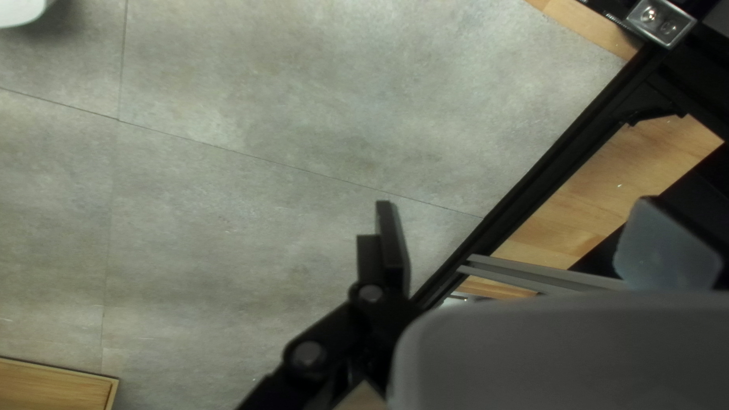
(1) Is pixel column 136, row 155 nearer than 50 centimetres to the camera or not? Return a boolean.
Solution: true
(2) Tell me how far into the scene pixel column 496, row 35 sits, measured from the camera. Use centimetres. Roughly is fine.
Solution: Roughly 26 centimetres from the viewpoint.
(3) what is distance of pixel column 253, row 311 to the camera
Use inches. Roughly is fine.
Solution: About 17 inches from the camera.
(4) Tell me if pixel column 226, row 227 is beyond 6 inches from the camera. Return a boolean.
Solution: true
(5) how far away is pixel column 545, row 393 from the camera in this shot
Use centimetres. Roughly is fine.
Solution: That's 7 centimetres.
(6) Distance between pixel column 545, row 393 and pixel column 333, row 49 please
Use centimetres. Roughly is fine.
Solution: Around 23 centimetres.
